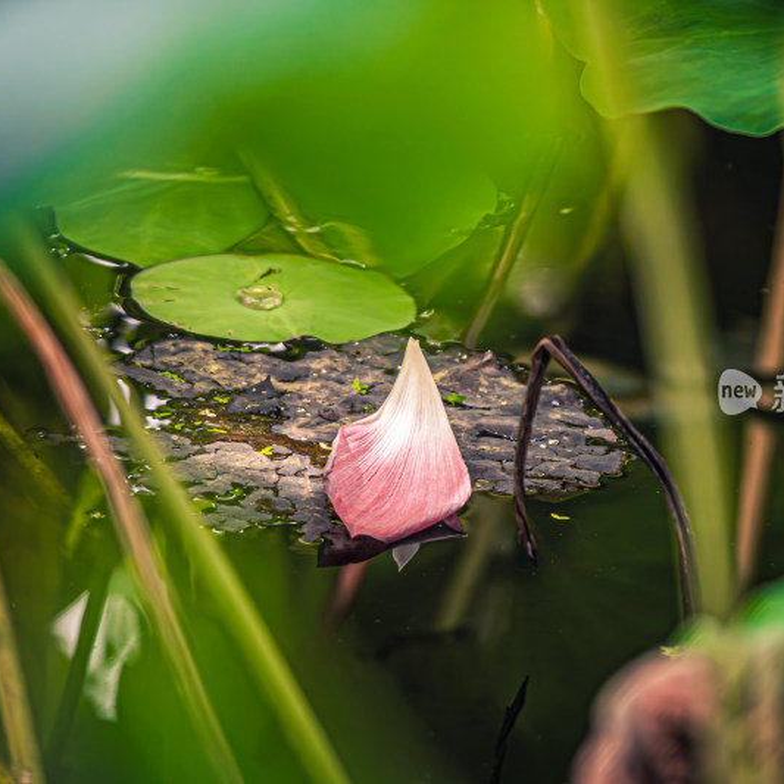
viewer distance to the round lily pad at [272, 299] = 81.2cm
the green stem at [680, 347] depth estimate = 67.2cm
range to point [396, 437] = 68.2cm
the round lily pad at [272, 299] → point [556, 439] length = 22.6cm
